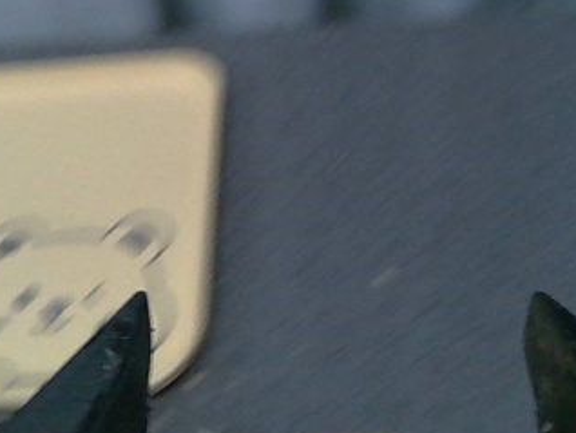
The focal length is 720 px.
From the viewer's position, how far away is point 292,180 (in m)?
0.366

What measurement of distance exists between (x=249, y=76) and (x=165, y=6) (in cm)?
9.5

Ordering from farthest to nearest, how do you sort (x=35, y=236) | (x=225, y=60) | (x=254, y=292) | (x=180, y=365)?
(x=225, y=60) → (x=35, y=236) → (x=254, y=292) → (x=180, y=365)

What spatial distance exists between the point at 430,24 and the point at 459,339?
225 millimetres

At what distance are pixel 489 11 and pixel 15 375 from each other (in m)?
0.342

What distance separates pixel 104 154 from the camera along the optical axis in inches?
15.38

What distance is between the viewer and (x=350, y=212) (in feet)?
1.138

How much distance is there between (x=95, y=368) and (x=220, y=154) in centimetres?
30.5

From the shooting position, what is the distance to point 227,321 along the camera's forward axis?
0.313 meters

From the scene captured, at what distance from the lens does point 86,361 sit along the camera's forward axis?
0.085m

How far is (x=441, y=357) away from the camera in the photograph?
29.1 cm

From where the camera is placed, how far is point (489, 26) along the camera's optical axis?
43.4 cm

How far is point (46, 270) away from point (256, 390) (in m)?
0.120

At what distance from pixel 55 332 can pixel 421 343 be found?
15.5 cm

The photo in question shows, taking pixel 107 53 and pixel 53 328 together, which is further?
pixel 107 53

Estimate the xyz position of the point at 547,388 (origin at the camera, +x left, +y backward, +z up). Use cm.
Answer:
(-3.4, -9.7, -2.2)

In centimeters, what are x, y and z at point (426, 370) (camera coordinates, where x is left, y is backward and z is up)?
(-5.4, -28.8, -5.9)

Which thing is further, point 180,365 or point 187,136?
point 187,136

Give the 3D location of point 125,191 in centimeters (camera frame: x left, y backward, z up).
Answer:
(8.3, -36.9, 1.3)

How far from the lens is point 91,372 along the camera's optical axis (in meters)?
0.083

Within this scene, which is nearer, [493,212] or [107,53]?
[493,212]

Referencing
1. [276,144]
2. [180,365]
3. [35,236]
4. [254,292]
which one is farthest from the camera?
[276,144]

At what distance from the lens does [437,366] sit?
288 mm
